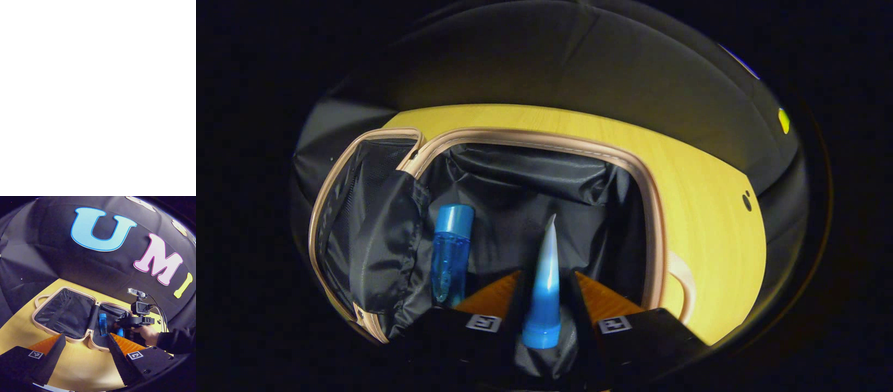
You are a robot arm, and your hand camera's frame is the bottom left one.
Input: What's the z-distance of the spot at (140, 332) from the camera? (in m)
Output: Approx. 0.26 m.
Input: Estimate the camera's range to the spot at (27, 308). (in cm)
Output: Approx. 34 cm.
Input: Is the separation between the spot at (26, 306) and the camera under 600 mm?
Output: Yes.
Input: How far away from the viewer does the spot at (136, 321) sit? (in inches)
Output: Approx. 11 in.
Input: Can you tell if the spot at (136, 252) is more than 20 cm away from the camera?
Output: Yes.
